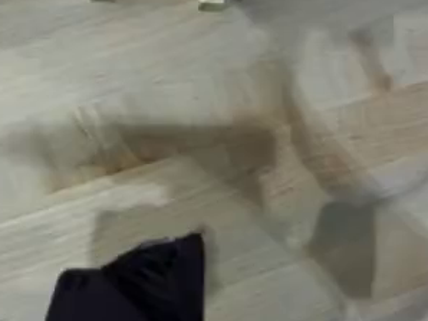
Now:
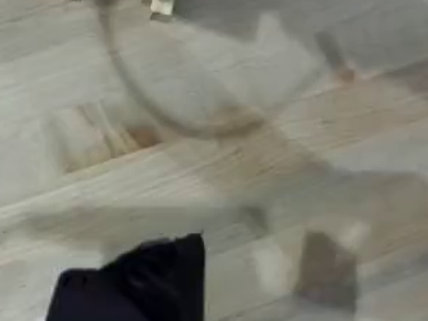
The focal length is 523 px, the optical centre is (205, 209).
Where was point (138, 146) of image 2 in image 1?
[139, 161]
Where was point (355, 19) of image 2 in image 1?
[397, 15]
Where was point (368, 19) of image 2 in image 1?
[412, 16]
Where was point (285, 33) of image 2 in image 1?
[314, 30]
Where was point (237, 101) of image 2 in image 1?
[255, 111]
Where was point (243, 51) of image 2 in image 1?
[264, 50]
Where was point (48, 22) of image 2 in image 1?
[33, 7]
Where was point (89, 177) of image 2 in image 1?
[80, 197]
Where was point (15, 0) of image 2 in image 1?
out of view
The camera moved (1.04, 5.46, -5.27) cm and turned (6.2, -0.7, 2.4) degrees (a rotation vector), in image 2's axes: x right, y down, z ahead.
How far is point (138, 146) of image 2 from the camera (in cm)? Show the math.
Match in image 1: (139, 161)
Lens distortion: small
Corrected for the turn = (139, 161) rotated by (-6.2, 0.7, -2.4) degrees = (145, 220)
Disparity in y = 220 - 146 = 74 px
Pixels from centre = 220 - 209 = 11 px
Depth = (focal length · move down - pixels from centre · move ahead) / disparity = (523 · 5.46 - 11 · (-5.27)) / 74 = (2855.58 - (-57.97)) / 74 = 2913.55 / 74 = 39.4 cm
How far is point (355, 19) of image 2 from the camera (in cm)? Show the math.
Match in image 1: (397, 15)
Lens distortion: small
Corrected for the turn = (397, 15) rotated by (-6.2, 0.7, -2.4) degrees = (391, 69)
Disparity in y = 69 - 19 = 50 px
Pixels from centre = 69 - 209 = -140 px
Depth = (focal length · move down - pixels from centre · move ahead) / disparity = (523 · 5.46 - (-140) · (-5.27)) / 50 = (2855.58 - 737.8) / 50 = 2117.78 / 50 = 42.4 cm
